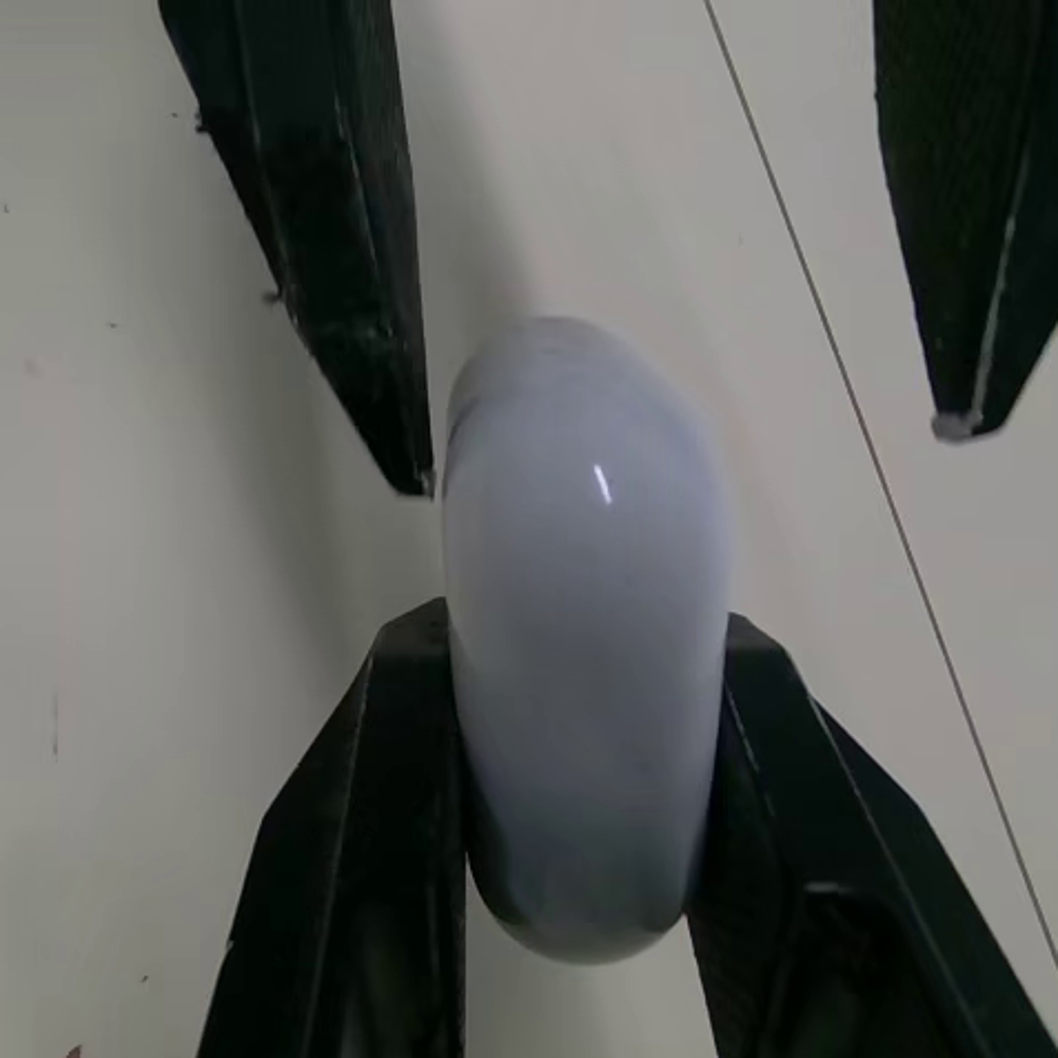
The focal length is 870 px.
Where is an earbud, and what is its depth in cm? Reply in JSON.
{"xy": [584, 500], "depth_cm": 5.9}
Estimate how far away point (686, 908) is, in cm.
7.1
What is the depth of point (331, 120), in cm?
6.5
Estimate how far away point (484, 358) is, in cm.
7.5
